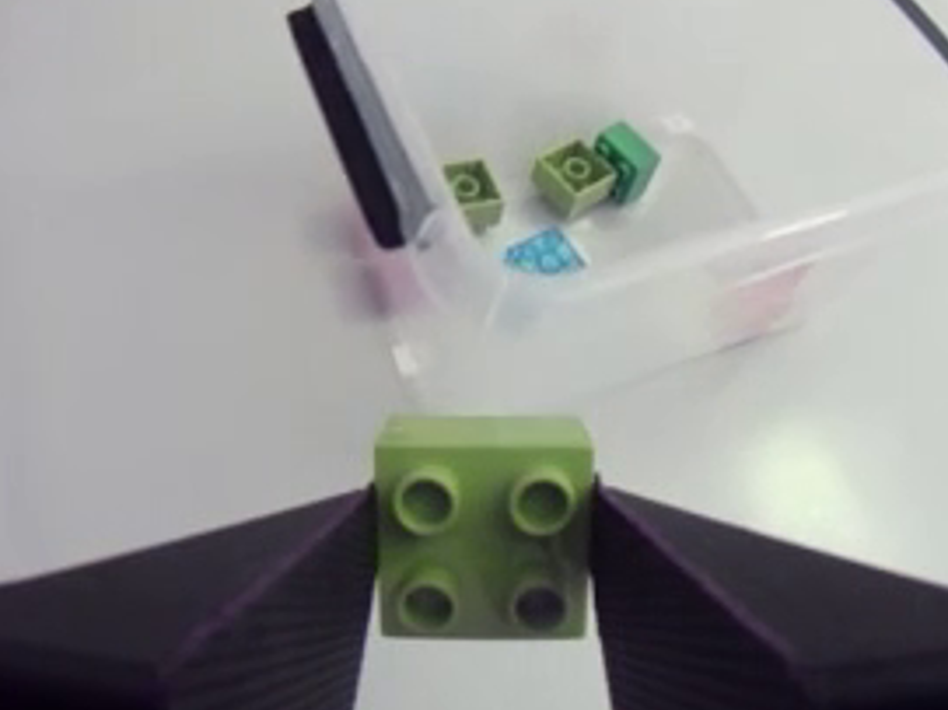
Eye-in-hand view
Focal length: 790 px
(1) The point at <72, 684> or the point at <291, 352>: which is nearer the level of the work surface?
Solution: point at <291, 352>
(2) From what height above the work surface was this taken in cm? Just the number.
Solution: 33.4
